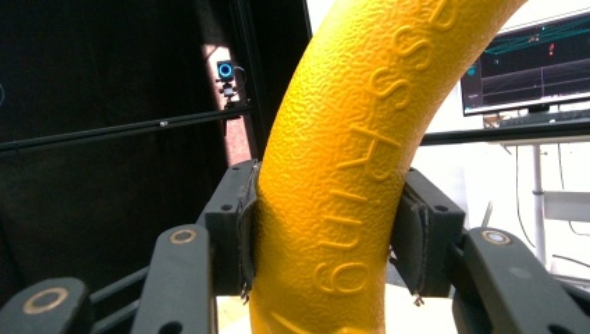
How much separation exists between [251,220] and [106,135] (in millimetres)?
1126

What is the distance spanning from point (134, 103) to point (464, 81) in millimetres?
1434

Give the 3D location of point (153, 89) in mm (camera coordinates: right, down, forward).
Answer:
(-567, -310, 1216)

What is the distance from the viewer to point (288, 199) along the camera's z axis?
77mm

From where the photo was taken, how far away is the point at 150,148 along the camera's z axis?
1.208m

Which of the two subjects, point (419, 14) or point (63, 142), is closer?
point (419, 14)

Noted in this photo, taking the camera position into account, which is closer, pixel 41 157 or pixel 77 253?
pixel 41 157

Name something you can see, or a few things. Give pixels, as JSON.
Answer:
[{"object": "ring", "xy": [362, 173]}]

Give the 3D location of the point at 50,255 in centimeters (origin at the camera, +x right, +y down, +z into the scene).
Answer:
(-80.3, 29.3, 98.9)

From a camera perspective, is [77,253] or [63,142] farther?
[77,253]

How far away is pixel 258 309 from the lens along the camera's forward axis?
87mm

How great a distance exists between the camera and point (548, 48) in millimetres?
1191

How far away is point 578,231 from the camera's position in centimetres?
168.8

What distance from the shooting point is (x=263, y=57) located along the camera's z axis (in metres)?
1.467

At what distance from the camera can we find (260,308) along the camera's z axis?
8.6 centimetres

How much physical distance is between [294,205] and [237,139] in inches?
60.07

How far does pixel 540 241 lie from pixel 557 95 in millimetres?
737

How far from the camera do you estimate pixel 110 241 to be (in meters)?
1.118
